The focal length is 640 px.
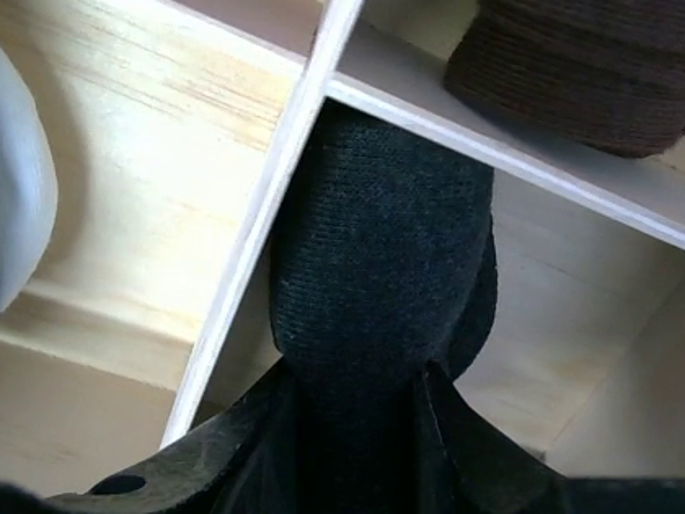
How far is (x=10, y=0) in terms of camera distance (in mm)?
129

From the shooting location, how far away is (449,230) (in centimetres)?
11.4

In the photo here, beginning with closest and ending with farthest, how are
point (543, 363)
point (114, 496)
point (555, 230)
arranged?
point (114, 496) → point (555, 230) → point (543, 363)

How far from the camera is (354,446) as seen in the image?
0.406ft

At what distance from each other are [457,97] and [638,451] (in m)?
0.105

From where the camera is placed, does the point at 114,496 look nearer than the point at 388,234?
Yes

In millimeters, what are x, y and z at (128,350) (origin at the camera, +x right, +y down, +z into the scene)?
(-56, 25, 172)

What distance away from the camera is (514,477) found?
0.075 meters

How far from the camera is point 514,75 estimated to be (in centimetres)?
9.7

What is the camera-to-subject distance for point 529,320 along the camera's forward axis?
165 mm

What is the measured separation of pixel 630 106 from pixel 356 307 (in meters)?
0.056

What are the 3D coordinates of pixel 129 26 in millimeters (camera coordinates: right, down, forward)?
(-42, -46, 132)

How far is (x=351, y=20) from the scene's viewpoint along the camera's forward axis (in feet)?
0.284

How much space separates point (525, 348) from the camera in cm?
17.0

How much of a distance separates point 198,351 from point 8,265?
53 mm

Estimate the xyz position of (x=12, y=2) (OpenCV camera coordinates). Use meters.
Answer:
(-0.064, -0.049, 0.129)

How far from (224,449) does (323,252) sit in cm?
4.0

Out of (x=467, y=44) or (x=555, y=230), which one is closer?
(x=467, y=44)

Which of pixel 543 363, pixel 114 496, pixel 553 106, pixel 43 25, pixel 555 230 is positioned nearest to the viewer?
pixel 114 496

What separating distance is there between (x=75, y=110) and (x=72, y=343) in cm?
6.3

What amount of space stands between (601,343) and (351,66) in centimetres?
11.3

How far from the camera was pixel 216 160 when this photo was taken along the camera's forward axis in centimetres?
14.5
